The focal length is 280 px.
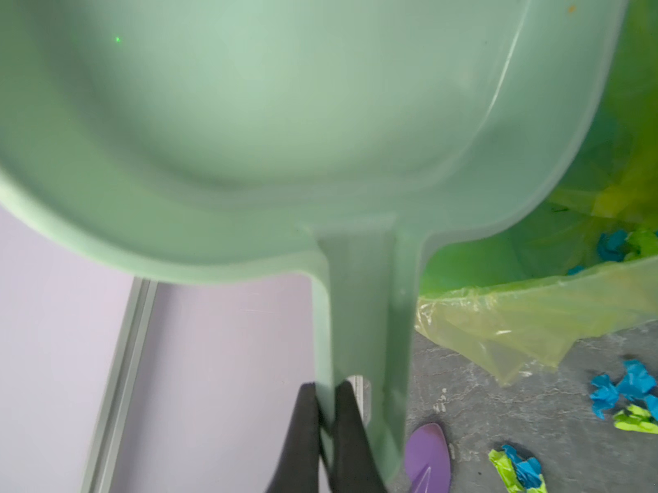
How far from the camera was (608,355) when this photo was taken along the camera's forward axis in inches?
11.49

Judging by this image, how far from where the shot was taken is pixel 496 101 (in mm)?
110

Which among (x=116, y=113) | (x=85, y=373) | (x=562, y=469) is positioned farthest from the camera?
(x=85, y=373)

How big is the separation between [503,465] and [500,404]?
6.0 centimetres

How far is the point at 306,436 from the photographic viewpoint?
70mm

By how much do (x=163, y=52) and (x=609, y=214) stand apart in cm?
40.0

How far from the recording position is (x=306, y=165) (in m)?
0.087

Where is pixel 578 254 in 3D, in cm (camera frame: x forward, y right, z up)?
(31.7, 27.5, -0.9)

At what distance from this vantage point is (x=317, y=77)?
0.081 meters

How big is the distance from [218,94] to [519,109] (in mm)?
106

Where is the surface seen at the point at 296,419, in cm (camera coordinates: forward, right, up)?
(7.6, -0.9, -4.4)

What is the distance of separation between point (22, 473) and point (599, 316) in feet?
1.801

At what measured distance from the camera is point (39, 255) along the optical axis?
353 mm

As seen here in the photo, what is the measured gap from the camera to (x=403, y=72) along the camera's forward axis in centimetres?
9.5

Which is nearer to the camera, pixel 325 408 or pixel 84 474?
pixel 325 408

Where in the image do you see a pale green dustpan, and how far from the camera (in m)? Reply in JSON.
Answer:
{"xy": [218, 127], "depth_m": 0.074}

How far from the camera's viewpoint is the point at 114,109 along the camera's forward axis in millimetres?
63

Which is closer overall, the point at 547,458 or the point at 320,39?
the point at 320,39
